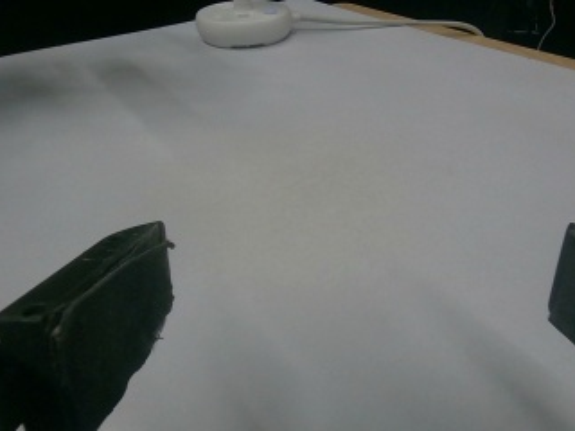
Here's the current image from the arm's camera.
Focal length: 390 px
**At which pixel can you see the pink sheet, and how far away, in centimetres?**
can't see any pink sheet

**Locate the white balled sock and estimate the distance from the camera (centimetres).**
not visible

